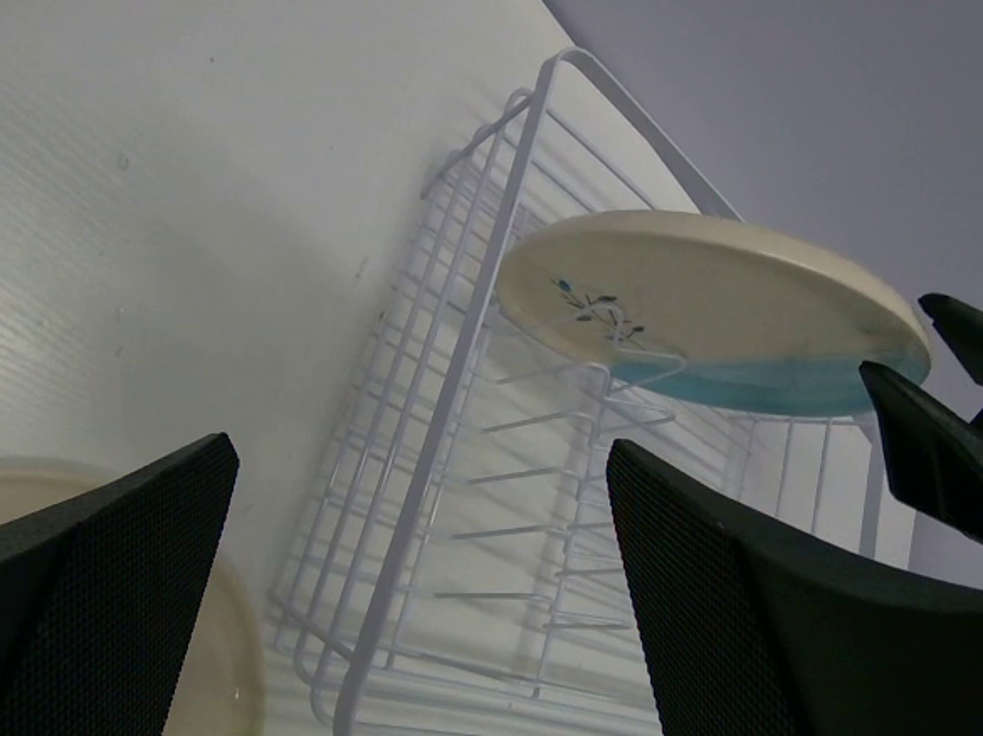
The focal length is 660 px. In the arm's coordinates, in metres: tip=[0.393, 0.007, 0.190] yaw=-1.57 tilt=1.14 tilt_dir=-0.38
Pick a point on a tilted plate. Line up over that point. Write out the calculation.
Tilted plate: at (714, 306)
Spot straight below the gripper: (181, 446)
Offset right in the picture ≈ 0.176 m
Offset up in the picture ≈ 0.062 m
Picture right, in the arm's axes = (cos(yaw), sin(yaw)) = (cos(-1.57), sin(-1.57)) = (0.001, -1.000)
Picture up, in the arm's axes = (-sin(yaw), cos(yaw)) = (1.000, 0.001)
Move = offset right × picture right + offset up × picture up = 0.176 × (0.001, -1.000) + 0.062 × (1.000, 0.001) = (0.062, -0.176) m
New position = tip + move = (0.393, 0.007) + (0.062, -0.176) = (0.455, -0.169) m
Length of the move = √(0.062² + (-0.176)²) = 0.187 m
Lined up before the move (within 0.02 m)? 0.187 ≥ 0.02, so no
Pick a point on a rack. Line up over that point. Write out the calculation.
Rack: at (479, 399)
Spot straight below the gripper: (181, 446)
Offset right in the picture ≈ 0.172 m
Offset up in the picture ≈ 0.030 m
Picture right, in the arm's axes = (cos(yaw), sin(yaw)) = (cos(-1.57), sin(-1.57)) = (0.001, -1.000)
Picture up, in the arm's axes = (-sin(yaw), cos(yaw)) = (1.000, 0.001)
Move = offset right × picture right + offset up × picture up = 0.172 × (0.001, -1.000) + 0.030 × (1.000, 0.001) = (0.030, -0.172) m
New position = tip + move = (0.393, 0.007) + (0.030, -0.172) = (0.423, -0.165) m
Length of the move = √(0.030² + (-0.172)²) = 0.175 m
Lined up before the move (within 0.02 m)? 0.175 ≥ 0.02, so no
